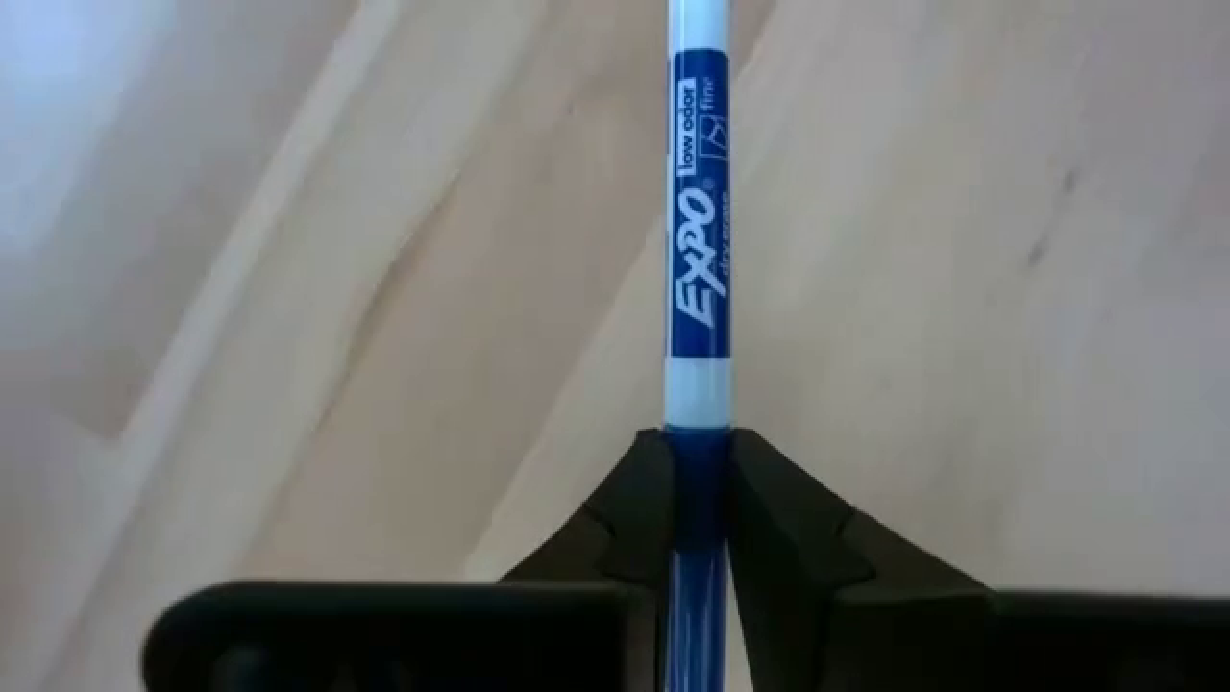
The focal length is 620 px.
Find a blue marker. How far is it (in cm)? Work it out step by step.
Location: (698, 154)
Edges: (667, 346), (729, 346)
Apparent span = 729 − 667 = 62 px
Actual span ≈ 1.0 cm
Depth = focal length × actual span / apparent span = 620 × 1.0 / 62 = 10.0 cm
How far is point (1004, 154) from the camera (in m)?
0.133
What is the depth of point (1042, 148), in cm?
13.2
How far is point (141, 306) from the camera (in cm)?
15.2
